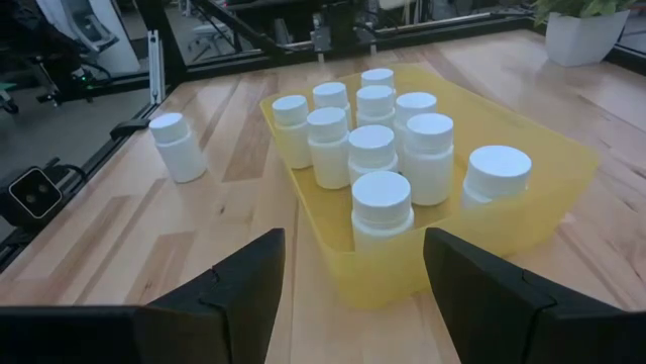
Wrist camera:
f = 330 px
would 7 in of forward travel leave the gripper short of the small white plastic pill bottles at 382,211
No

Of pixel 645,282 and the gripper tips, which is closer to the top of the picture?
The gripper tips

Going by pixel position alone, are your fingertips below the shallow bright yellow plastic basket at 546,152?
Yes

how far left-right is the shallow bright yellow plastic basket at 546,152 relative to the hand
15.1 cm to the right

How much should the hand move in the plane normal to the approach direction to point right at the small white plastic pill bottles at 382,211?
2.2 cm to the right, then 2.6 cm down

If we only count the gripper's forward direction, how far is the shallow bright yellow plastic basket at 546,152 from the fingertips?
13.5 cm

